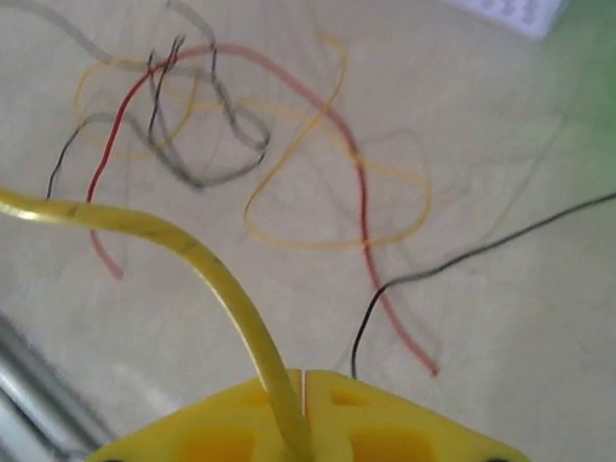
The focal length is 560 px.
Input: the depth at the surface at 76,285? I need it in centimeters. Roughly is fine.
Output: 43 centimeters
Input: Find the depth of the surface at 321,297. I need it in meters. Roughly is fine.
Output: 0.38 meters
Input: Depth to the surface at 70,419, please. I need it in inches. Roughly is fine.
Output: 16 inches
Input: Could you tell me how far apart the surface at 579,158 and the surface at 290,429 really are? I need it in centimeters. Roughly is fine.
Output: 35 centimeters
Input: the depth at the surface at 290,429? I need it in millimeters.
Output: 71 millimeters
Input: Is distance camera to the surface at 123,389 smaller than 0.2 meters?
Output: no
